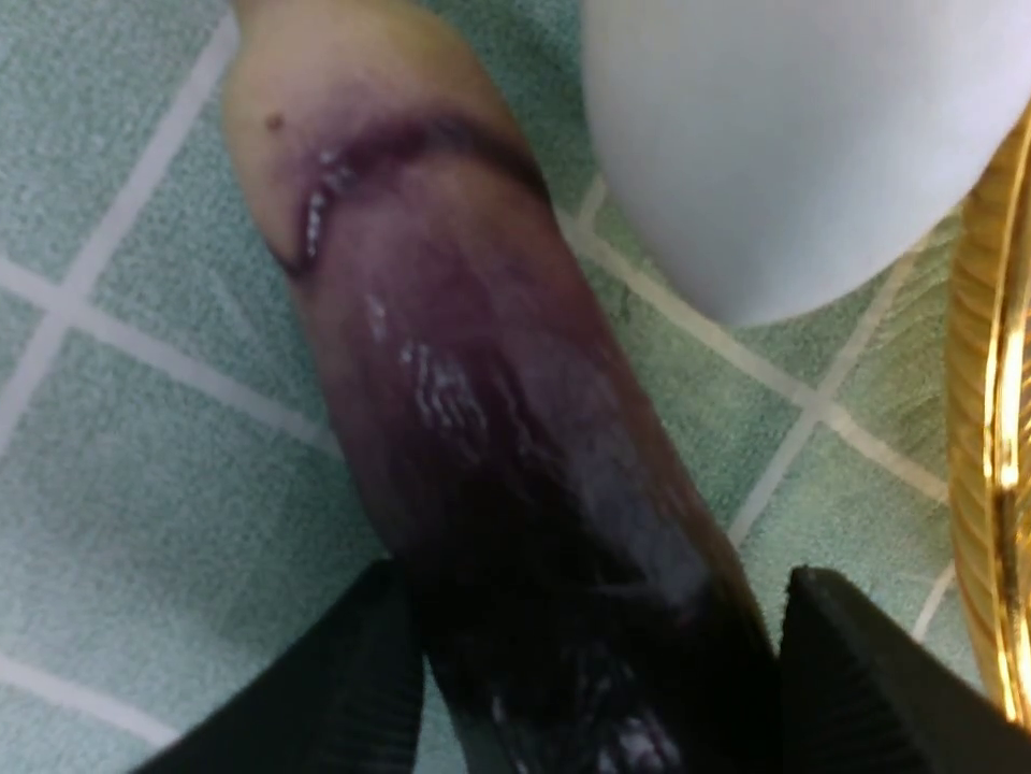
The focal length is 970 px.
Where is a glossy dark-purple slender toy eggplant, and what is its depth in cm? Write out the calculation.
Position in the image: (593, 635)
Edges: (344, 451), (615, 341)
Size in pixels = √((615 - 344)² + (451 - 341)²) = 292 px
Real size ≈ 3.1 cm
Depth = focal length · real size / size in pixels = 970 · 3.1 / 292 = 10.3 cm
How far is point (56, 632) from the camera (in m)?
0.110
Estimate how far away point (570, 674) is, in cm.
9.8
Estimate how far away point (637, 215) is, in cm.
10.4
